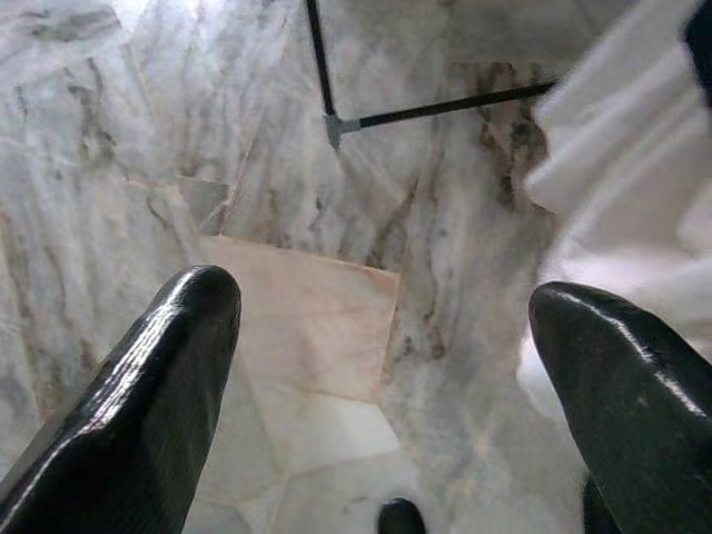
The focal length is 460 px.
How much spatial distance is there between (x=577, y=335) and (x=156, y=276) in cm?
75.0

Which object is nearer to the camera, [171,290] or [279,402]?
[171,290]

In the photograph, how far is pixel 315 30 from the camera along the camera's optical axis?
0.626 metres

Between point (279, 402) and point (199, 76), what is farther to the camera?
point (199, 76)

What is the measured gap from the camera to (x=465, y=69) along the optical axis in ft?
2.770

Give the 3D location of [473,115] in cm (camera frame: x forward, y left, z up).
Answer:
(80.9, -20.9, 27.1)

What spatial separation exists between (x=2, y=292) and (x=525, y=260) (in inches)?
33.62

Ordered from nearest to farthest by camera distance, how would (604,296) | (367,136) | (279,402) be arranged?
(604,296)
(279,402)
(367,136)

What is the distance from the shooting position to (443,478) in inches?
24.96

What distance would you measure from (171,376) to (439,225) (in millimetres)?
701

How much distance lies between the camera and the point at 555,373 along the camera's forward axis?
0.286 ft

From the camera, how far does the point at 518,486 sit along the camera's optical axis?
2.064 feet

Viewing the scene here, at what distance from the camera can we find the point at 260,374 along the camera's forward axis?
0.681 meters

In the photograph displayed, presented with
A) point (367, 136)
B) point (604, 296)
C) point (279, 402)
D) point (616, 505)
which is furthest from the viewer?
point (367, 136)

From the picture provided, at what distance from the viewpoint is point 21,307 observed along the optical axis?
28.59 inches

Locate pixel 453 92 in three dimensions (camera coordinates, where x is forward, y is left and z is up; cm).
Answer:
(82.6, -17.6, 31.8)

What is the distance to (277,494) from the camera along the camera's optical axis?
0.635m

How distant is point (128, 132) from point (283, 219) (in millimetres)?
341

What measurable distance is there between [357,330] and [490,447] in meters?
0.256

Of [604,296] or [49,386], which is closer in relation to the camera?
[604,296]

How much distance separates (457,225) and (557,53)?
0.422 meters

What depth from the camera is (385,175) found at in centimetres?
77.1

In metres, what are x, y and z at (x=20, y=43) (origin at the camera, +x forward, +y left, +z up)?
(0.879, 0.659, 0.433)
